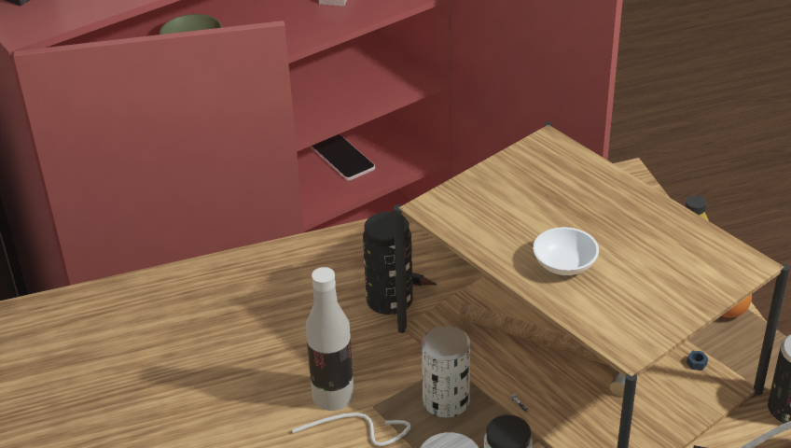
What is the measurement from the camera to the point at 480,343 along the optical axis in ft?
6.415

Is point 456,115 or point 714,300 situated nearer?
point 714,300

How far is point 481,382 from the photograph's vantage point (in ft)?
6.221

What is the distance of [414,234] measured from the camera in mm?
2163

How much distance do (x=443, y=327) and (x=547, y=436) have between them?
0.205 metres

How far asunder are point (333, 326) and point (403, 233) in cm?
17.9

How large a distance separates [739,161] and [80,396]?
2.150 meters

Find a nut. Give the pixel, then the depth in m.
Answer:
(697, 357), 1.915 m

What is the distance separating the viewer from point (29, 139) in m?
2.220

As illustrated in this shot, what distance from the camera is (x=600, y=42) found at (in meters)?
2.303

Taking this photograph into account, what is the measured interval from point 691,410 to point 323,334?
1.721 feet

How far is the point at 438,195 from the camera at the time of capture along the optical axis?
73.25 inches

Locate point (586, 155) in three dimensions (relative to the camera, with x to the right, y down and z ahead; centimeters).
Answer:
(27.7, -9.9, 192.3)

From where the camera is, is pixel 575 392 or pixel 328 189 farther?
pixel 328 189

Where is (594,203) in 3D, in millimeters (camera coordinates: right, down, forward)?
(276, -29, 1839)

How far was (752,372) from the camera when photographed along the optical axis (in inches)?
75.02

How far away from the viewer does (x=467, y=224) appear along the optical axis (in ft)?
5.939

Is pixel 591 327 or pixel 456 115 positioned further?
pixel 456 115
